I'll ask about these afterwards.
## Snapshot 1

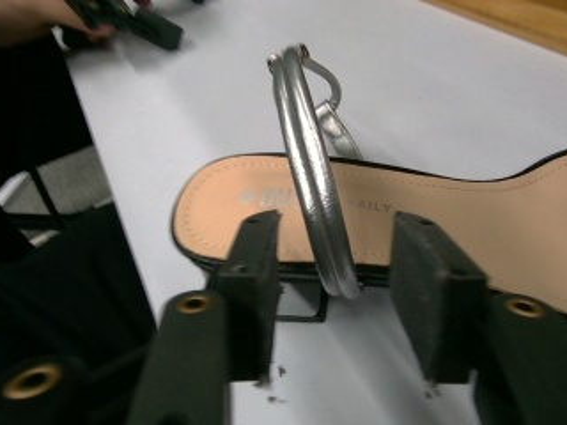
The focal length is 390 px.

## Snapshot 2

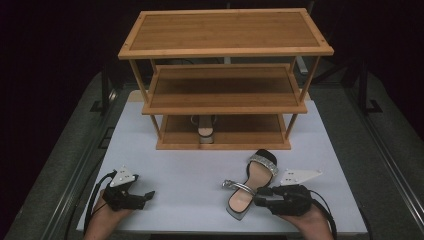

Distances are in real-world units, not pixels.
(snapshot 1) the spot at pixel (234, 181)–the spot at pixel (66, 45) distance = 36.2 centimeters.
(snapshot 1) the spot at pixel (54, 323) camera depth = 30.0 centimeters.
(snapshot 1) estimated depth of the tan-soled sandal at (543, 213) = 14.9 centimeters.
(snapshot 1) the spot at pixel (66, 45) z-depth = 40.4 centimeters.
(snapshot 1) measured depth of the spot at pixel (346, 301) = 16.4 centimeters.
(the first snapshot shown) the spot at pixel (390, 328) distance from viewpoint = 15.1 centimeters.
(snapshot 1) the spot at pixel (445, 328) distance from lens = 7.2 centimeters.
